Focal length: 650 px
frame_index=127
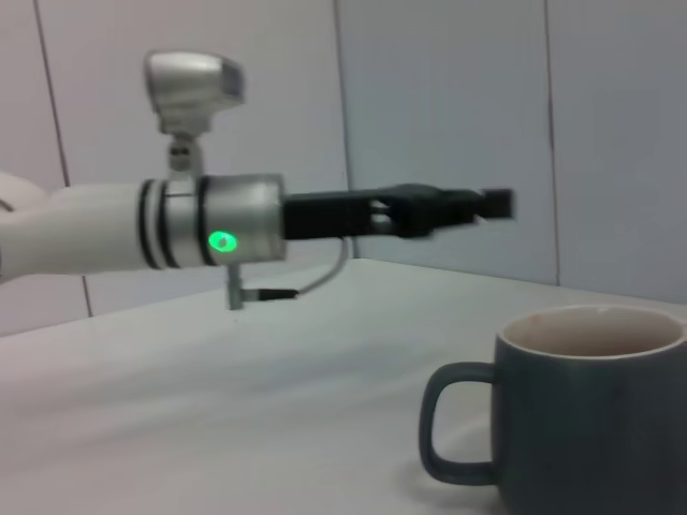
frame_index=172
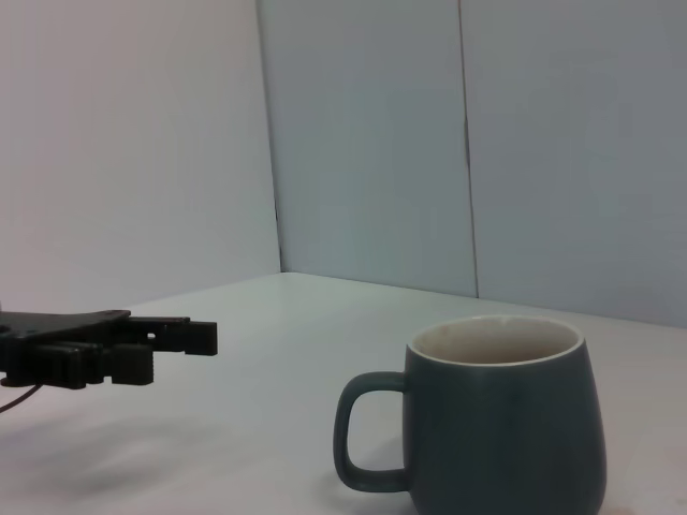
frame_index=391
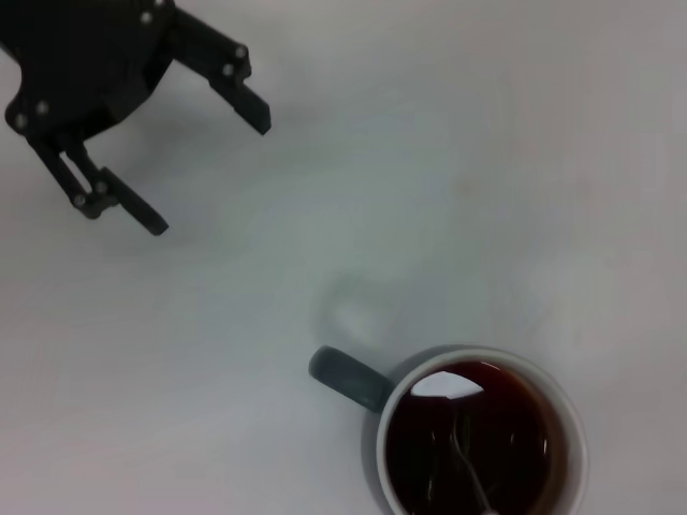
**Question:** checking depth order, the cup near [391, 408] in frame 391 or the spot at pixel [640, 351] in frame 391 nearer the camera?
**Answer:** cup near [391, 408] in frame 391

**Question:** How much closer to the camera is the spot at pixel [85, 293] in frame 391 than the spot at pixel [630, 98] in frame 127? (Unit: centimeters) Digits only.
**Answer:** 23.8

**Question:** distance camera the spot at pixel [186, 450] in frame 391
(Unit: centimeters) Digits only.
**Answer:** 33.2

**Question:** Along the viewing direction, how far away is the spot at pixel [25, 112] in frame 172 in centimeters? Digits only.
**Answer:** 73.6

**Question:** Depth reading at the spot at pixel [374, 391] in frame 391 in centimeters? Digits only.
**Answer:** 26.5

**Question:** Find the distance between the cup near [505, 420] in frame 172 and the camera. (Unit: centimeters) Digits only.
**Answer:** 26.8

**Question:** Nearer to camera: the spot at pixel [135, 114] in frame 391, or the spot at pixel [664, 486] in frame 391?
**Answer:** spot at pixel [664, 486] in frame 391

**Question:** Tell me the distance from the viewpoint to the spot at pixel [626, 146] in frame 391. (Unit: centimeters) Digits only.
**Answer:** 36.1

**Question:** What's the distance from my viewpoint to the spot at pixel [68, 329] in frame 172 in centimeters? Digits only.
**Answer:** 36.6

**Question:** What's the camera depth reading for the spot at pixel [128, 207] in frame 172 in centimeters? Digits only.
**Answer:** 82.4

